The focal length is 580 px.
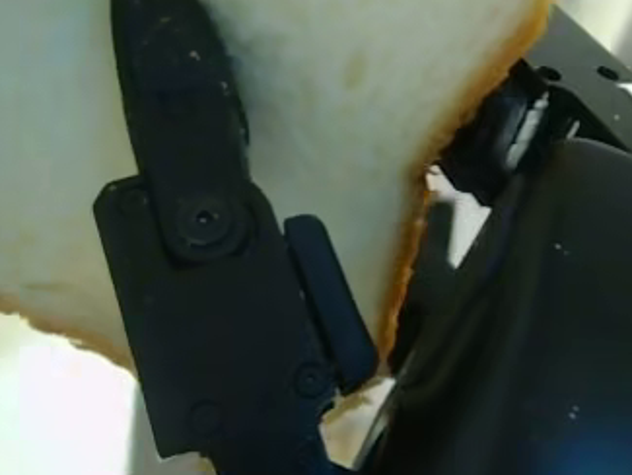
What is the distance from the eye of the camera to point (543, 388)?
0.182 feet

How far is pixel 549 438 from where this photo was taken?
5.3cm

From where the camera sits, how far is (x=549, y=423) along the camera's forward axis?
54 millimetres

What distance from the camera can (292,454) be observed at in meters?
0.071

